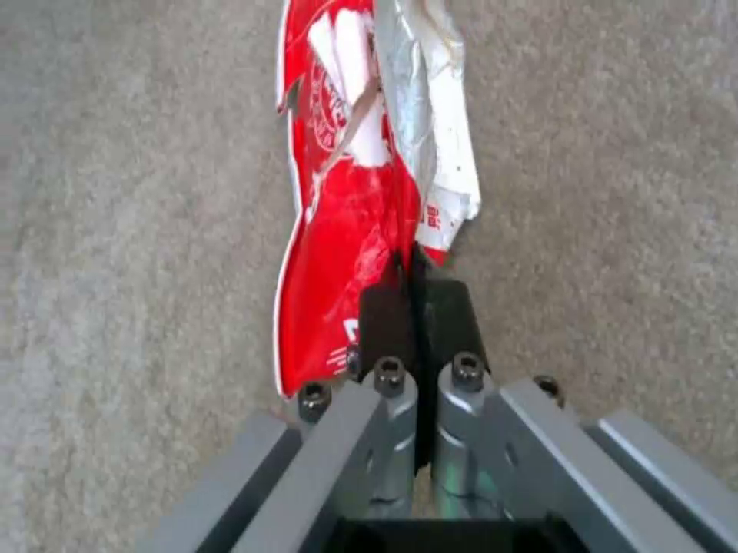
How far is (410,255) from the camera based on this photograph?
5.01 inches

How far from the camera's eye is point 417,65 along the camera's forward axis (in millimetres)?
118

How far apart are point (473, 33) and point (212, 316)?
0.523ft

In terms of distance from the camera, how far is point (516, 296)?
15.2cm

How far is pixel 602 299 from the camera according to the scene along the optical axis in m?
0.15

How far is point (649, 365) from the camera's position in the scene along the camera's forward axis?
139 mm

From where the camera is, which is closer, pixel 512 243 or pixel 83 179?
pixel 512 243

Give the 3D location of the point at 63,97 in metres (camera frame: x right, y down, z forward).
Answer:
(-0.172, -0.076, 0.210)

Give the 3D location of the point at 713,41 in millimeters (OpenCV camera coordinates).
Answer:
(149, -78, 162)

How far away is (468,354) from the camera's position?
97 mm

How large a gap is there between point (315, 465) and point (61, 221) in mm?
200

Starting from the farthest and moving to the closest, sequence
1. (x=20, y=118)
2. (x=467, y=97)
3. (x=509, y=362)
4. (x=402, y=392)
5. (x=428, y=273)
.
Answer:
(x=20, y=118) → (x=467, y=97) → (x=509, y=362) → (x=428, y=273) → (x=402, y=392)

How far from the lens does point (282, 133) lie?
18.4cm

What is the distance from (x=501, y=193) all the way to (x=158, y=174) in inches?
6.56

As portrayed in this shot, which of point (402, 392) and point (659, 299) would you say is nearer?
point (402, 392)

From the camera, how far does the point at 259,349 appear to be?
162mm

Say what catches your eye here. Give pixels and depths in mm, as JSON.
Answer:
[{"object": "wrapper", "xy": [345, 231], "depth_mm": 132}]

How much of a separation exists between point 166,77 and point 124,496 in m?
0.16
